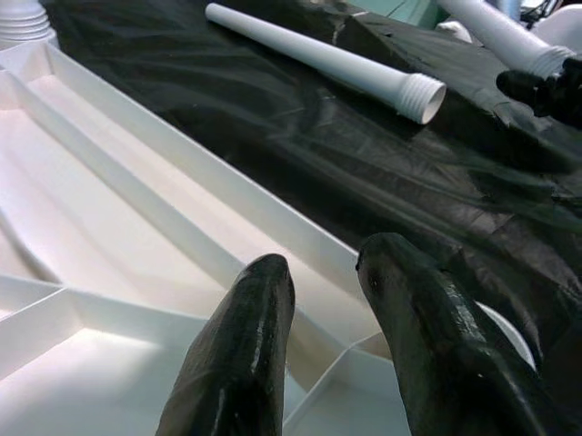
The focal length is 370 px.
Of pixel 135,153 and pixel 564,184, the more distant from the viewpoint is pixel 564,184.
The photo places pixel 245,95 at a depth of 14.0 inches.
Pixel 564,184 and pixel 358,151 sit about 7.4 inches from each other.
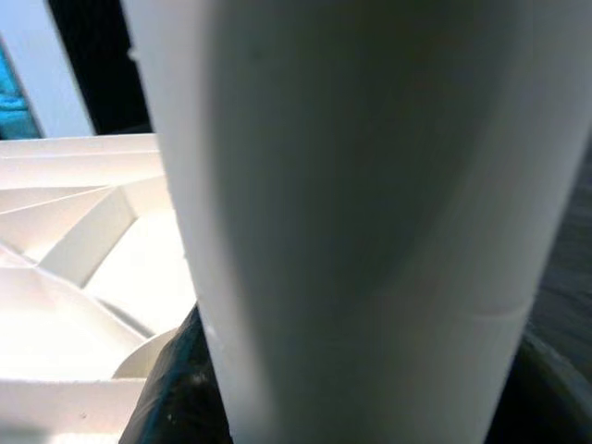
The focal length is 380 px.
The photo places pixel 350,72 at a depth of 1.6 inches.
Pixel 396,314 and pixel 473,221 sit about 0.7 inches from each other.
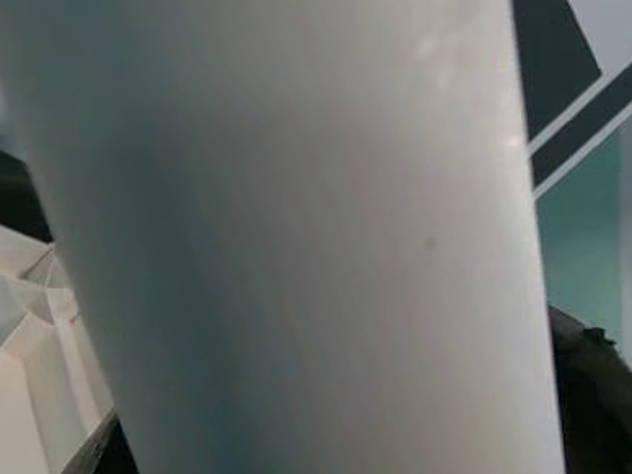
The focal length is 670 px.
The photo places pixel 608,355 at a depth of 2.8 inches.
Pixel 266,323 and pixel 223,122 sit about 0.6 inches from each other.
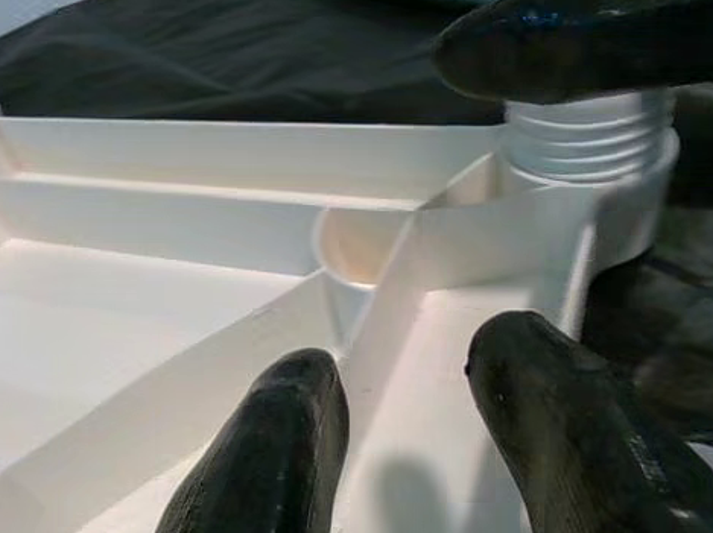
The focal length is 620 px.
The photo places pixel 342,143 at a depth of 9.1 inches.
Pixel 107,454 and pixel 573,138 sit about 6.0 inches from each other.
